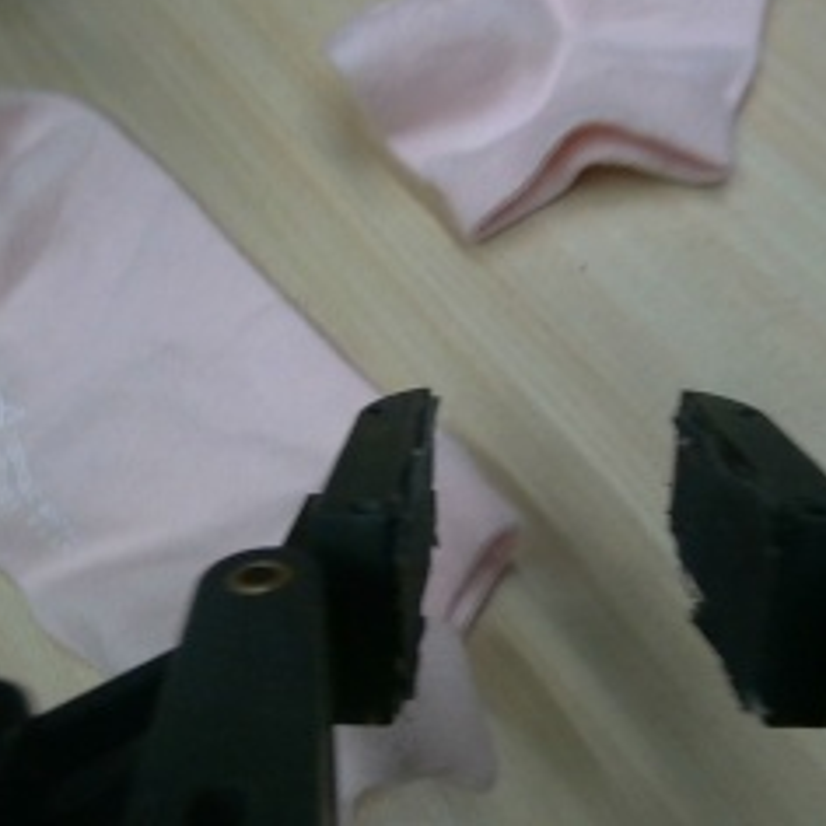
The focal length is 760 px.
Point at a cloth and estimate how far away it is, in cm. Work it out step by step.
Location: (523, 82)
Edge pixels: (365, 112), (733, 112)
Span in the image = 733 - 365 = 368 px
Real span: about 7.7 cm
Distance = focal length * real span / span in the image = 760 * 7.7 / 368 = 15.9 cm
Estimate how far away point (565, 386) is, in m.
0.15
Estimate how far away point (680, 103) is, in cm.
15.6
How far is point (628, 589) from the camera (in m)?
0.14
